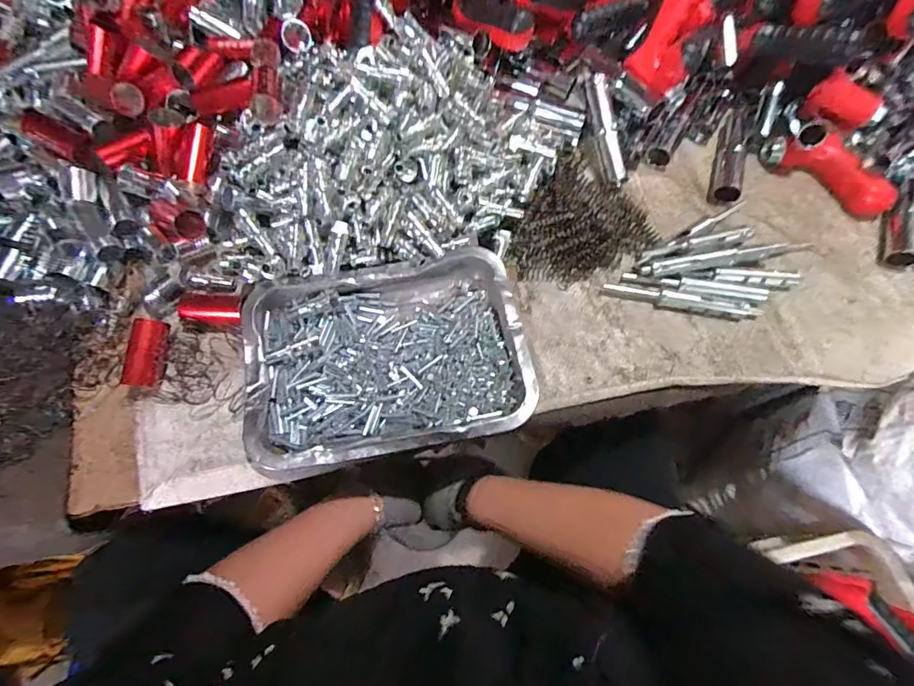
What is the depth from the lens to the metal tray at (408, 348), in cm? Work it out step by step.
Edges: (243, 411), (533, 357)
Physical size across the line of sight ≈ 27.3 cm
Size in pixels = sqrt((533 - 243)^2 + (411 - 357)^2) = 295 px
Focal length ≈ 460 px
Depth = focal length * physical size / size in pixels = 460 * 27.3 / 295 = 42.6 cm
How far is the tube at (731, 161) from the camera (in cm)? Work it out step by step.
Edges: (737, 107), (723, 205)
Physical size across the line of sight ≈ 11.6 cm
Size in pixels = sqrt((737 - 723)^2 + (205 - 107)^2) = 99 px
Depth = focal length * physical size / size in pixels = 460 * 11.6 / 99 = 53.9 cm
